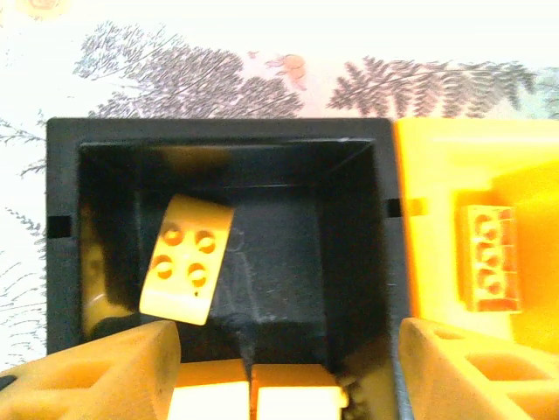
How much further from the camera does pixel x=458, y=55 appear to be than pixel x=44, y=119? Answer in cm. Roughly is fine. Along the optical axis, pixel x=458, y=55 is offset behind pixel x=44, y=119 by 6 cm.
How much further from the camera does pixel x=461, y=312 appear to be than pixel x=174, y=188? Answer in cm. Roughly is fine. Along the optical axis, pixel x=461, y=312 is offset behind pixel x=174, y=188 by 3 cm.
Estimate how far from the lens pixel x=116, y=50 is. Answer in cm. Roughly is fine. Relative to the camera, pixel x=116, y=50 sits at a depth of 19 cm.
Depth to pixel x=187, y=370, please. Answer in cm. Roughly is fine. The z-distance from the camera to pixel x=187, y=370 is 17 cm.
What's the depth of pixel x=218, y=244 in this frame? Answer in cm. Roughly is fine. From the lens, pixel x=218, y=244 is about 17 cm away.
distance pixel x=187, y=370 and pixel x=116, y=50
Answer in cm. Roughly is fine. A string stretched from pixel x=187, y=370 to pixel x=116, y=50 would measure 18 cm.
